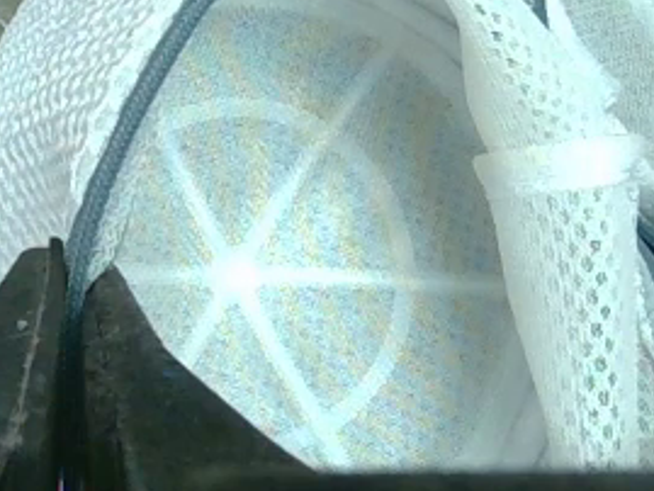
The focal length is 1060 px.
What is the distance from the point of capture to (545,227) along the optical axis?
172 millimetres

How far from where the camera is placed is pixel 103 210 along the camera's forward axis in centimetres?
13.2

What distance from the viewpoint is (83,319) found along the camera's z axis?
113mm

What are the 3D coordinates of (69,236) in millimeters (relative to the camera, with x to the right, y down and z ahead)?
(-33, -1, 132)

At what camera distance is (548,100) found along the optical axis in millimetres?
172

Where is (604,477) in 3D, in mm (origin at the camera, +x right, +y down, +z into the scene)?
(9, 7, 37)

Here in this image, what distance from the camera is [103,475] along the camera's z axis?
73 mm

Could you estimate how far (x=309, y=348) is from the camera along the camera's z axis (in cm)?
21.1

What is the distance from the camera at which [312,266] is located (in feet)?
0.69

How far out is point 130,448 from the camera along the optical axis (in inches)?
3.13

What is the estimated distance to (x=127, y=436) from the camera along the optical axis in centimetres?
8.2
